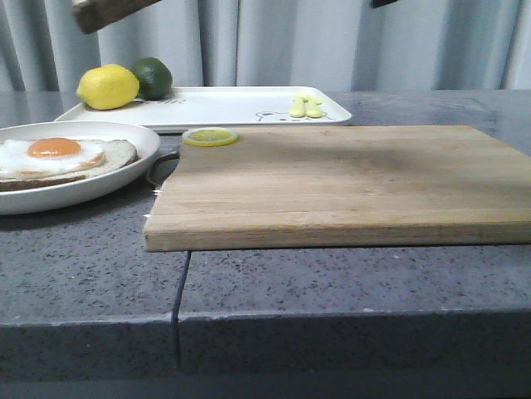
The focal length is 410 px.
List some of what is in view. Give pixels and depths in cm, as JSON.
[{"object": "loose white bread slice", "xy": [90, 19], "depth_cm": 23.9}, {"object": "white round plate", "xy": [41, 197], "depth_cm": 27.5}, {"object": "green lime", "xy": [156, 81], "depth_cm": 65.2}, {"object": "grey curtain", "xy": [349, 44], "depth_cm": 77.5}, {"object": "yellow lemon", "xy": [113, 86], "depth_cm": 59.0}, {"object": "fried egg", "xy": [49, 156], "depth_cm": 33.9}]
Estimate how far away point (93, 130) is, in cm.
44.2
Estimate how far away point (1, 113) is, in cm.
78.1
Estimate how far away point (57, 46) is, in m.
0.762
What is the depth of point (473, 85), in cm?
82.3
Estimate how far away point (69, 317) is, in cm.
20.2
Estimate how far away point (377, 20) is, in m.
0.830
